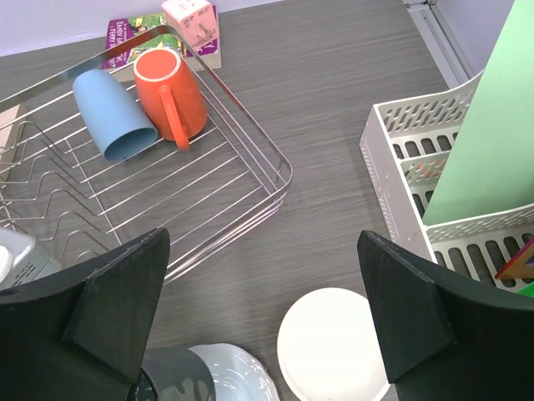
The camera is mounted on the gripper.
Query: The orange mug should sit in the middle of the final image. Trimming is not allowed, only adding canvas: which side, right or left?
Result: left
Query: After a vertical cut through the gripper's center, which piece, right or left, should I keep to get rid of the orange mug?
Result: right
